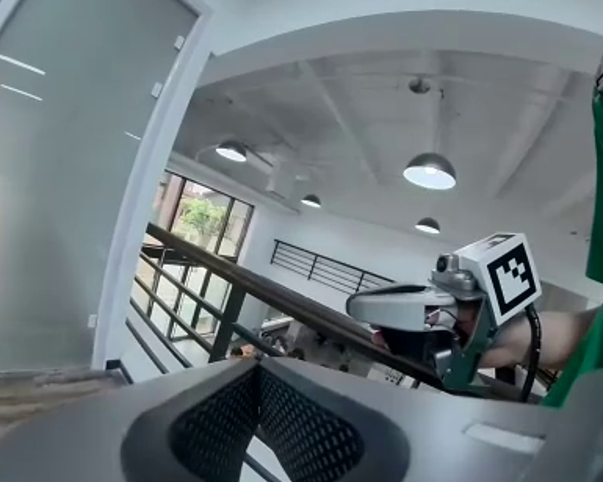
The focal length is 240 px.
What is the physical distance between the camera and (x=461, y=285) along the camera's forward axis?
8.83 inches

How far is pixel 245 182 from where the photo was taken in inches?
217.26

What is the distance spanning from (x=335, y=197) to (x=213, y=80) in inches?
214.05

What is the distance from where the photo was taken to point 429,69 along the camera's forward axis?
2.35 metres

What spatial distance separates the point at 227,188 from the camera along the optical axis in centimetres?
560.6

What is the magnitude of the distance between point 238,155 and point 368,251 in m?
4.42

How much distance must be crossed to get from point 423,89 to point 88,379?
347.7cm

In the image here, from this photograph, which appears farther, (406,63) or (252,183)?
(252,183)

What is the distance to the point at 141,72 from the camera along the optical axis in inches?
36.07

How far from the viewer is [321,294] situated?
686.0cm

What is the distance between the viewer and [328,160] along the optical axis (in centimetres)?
557.3

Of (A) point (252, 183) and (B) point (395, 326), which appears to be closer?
(B) point (395, 326)

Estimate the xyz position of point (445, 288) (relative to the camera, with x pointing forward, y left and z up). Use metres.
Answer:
(0.238, -0.154, -0.050)

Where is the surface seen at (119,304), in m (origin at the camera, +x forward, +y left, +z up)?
(1.113, 1.049, -0.380)

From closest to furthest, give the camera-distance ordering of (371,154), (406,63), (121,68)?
(121,68) → (406,63) → (371,154)

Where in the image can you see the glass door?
(33, 187)

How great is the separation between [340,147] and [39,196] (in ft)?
16.46

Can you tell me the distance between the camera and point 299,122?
433.8cm
